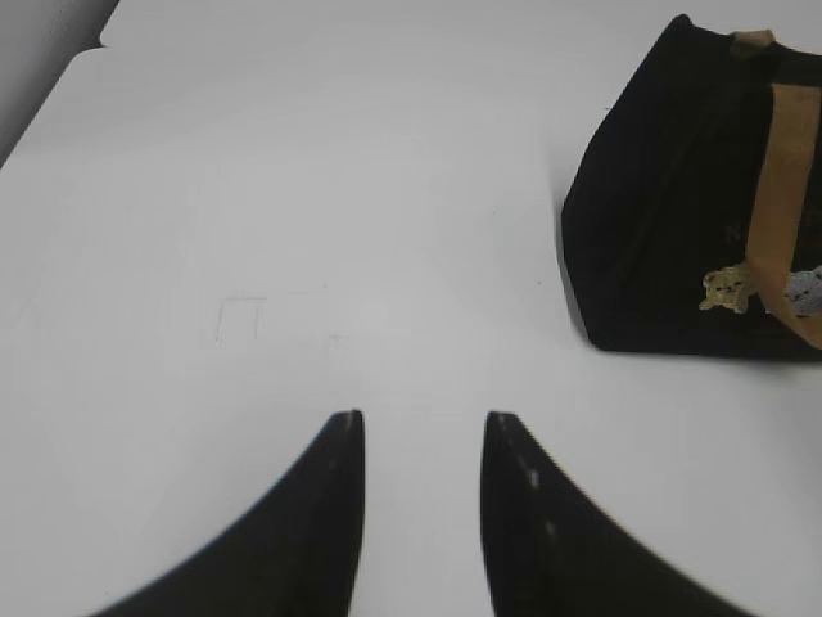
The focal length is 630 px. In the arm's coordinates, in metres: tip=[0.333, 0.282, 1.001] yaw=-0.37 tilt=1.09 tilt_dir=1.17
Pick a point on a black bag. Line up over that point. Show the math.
Black bag: at (668, 219)
Going straight down, the gripper lands: below the image
Error right in the image ≈ 0.147 m
Error up in the image ≈ 0.216 m
Image right, in the arm's axes = (cos(yaw), sin(yaw)) = (cos(-0.37), sin(-0.37)) = (0.932, -0.362)
Image up, in the arm's axes = (-sin(yaw), cos(yaw)) = (0.362, 0.932)
Move = error right · image right + error up · image up = 0.147 · (0.932, -0.362) + 0.216 · (0.362, 0.932) = (0.215, 0.148) m
Goal = tip + move = (0.333, 0.282) + (0.215, 0.148) = (0.548, 0.430) m
Distance to move = √(0.215² + 0.148²) = 0.261 m
Lined up already (within 0.02 m)? 0.261 ≥ 0.02, so no
